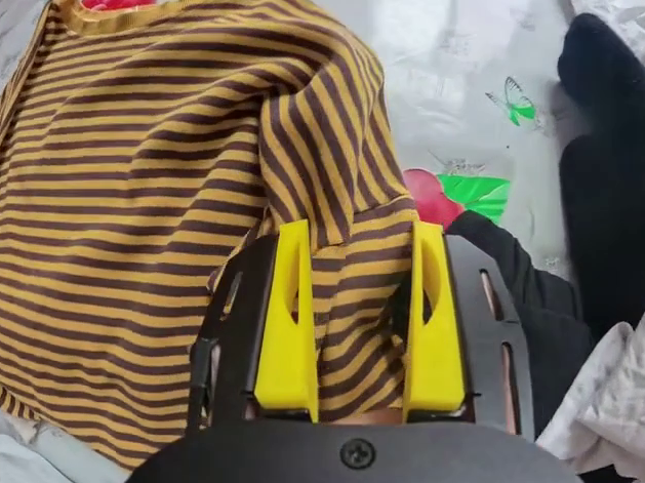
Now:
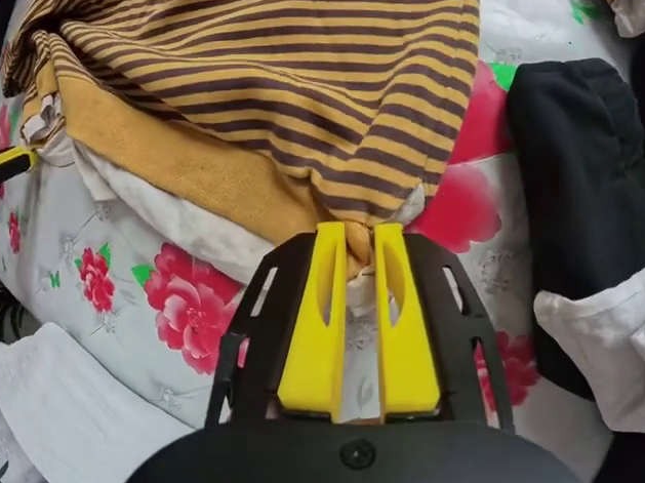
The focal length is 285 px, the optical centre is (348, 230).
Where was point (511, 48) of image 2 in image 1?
[456, 158]
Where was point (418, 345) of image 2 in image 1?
moved
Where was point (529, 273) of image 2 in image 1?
hidden
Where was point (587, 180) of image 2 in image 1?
[526, 281]
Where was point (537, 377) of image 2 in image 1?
hidden
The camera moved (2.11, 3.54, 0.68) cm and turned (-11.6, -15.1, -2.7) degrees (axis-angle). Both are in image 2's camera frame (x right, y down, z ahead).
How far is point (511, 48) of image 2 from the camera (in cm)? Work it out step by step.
Match in image 1: (456, 158)
Lens distortion: too large to triangulate
Estimated depth ~ 14.6 cm
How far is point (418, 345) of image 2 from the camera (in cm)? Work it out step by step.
Match in image 1: it moved, so can't triangulate
Estimated depth ~ 7.0 cm
